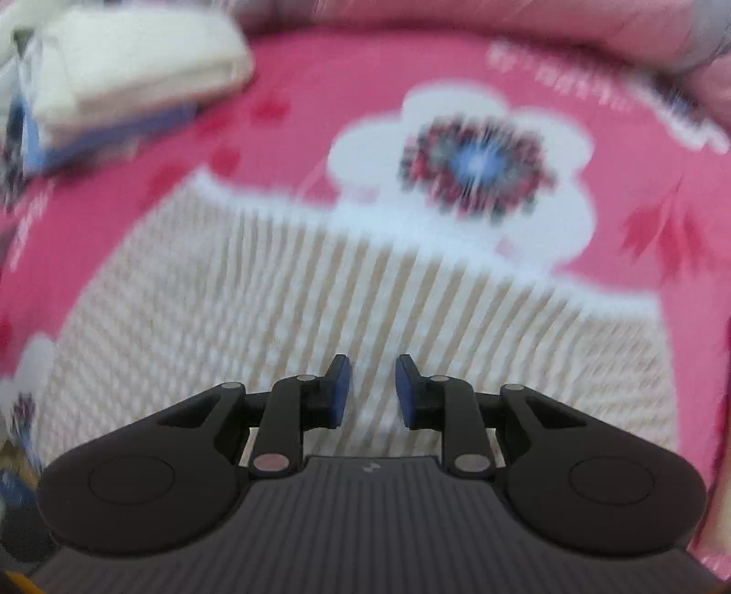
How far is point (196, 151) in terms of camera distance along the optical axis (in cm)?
34.0

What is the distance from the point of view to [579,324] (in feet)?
0.632

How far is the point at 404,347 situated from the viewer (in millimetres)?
198

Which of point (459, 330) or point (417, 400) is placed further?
point (459, 330)

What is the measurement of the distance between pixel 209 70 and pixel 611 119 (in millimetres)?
505

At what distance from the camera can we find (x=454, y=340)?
19.6 cm

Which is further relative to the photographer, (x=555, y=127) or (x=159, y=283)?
(x=555, y=127)

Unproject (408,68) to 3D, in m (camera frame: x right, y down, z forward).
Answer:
(0.064, -0.281, 0.382)

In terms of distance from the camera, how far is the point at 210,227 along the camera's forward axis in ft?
0.831

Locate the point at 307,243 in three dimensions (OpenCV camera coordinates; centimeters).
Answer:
(-3.2, -3.2, 23.1)

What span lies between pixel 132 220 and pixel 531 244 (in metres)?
0.378

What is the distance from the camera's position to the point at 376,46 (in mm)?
407

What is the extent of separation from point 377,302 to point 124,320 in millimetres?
185

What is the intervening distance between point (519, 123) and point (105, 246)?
0.463 metres

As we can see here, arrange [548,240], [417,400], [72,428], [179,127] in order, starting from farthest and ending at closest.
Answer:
1. [179,127]
2. [548,240]
3. [72,428]
4. [417,400]

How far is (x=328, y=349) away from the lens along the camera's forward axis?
0.665 ft

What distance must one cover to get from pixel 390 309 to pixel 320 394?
0.372 feet

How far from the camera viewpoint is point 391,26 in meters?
0.428

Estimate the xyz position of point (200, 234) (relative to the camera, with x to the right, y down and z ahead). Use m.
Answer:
(-0.119, -0.044, 0.251)

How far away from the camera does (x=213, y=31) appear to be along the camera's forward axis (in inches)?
12.20

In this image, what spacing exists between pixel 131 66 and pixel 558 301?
0.463m

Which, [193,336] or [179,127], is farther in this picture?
[179,127]

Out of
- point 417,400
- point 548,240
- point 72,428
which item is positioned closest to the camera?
point 417,400
